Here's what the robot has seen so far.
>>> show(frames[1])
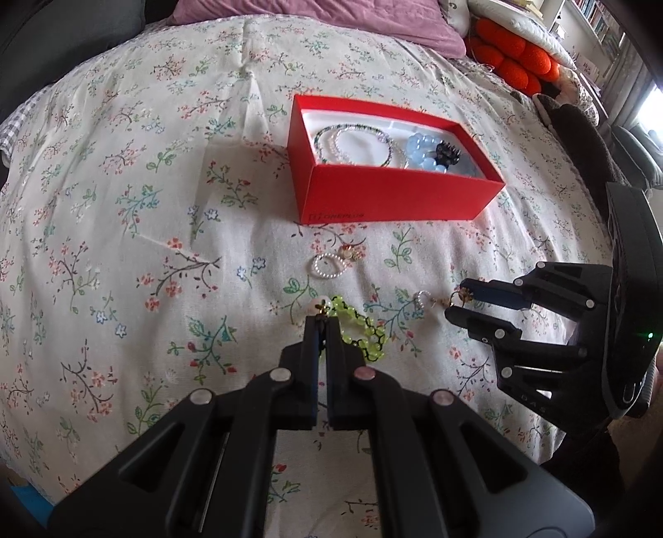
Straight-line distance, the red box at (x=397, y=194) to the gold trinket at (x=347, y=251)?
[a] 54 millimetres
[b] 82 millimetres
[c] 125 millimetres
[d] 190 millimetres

[a]

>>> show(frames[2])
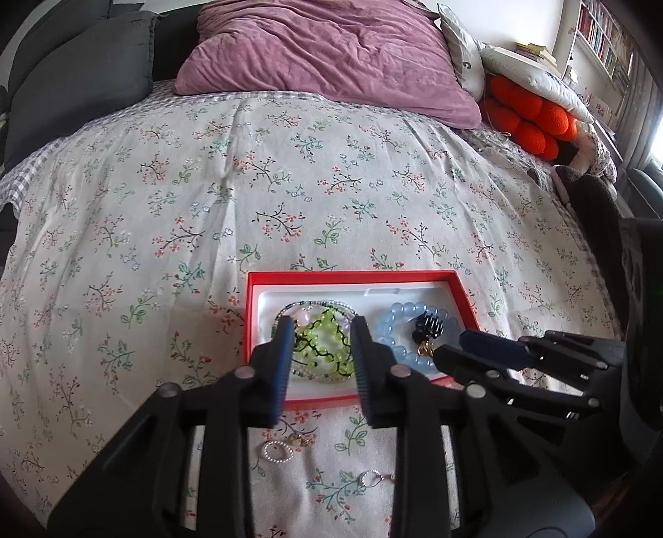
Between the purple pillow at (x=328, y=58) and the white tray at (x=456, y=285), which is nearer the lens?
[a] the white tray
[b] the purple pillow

[a]

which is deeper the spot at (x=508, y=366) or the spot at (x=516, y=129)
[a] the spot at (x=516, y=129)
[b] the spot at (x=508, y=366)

[a]

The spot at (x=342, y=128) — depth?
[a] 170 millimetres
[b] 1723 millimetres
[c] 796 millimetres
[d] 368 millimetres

[d]

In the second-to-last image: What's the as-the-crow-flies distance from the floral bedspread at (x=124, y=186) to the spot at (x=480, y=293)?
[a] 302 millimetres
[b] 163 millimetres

[a]

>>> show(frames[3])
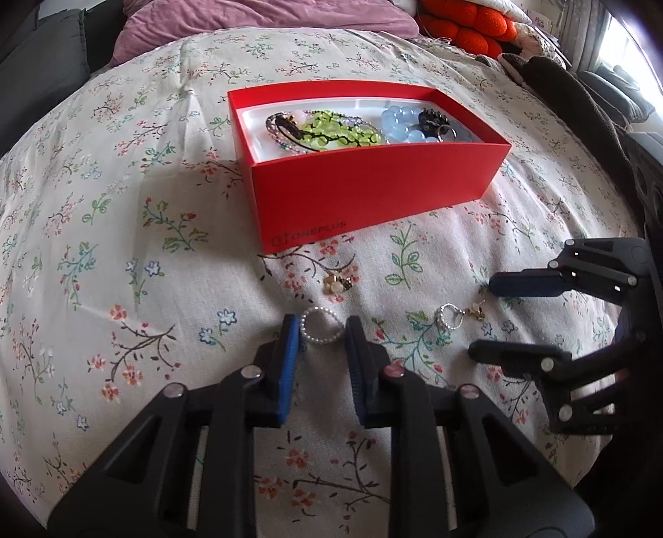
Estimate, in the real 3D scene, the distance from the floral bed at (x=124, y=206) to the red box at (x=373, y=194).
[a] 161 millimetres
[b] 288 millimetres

[a]

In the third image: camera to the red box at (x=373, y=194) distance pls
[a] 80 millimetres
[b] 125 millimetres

[b]

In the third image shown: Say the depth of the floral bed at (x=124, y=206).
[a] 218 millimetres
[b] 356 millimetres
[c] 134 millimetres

[c]

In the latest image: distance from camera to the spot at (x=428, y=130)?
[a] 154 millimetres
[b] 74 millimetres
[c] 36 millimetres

[a]

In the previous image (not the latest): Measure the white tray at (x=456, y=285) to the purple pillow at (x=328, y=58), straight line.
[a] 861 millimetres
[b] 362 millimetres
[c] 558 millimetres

[c]

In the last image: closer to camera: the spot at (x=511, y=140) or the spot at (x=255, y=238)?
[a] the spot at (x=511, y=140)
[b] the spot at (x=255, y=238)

[b]

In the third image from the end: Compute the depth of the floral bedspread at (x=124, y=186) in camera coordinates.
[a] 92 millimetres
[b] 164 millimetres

[b]

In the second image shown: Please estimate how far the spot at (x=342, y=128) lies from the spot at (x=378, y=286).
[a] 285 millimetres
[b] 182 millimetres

[a]

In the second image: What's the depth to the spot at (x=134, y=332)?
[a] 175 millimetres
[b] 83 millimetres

[a]

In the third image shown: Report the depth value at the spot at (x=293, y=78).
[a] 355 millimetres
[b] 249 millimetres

[b]

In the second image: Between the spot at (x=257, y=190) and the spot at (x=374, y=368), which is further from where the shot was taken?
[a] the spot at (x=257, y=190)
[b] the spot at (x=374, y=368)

[a]

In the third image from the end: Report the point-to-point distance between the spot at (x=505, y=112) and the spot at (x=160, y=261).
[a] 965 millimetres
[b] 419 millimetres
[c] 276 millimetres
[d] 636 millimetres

[d]

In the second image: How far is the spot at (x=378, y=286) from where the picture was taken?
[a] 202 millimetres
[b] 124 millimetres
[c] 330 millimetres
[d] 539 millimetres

[a]

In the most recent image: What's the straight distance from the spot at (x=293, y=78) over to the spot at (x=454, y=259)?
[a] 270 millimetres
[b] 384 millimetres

[a]

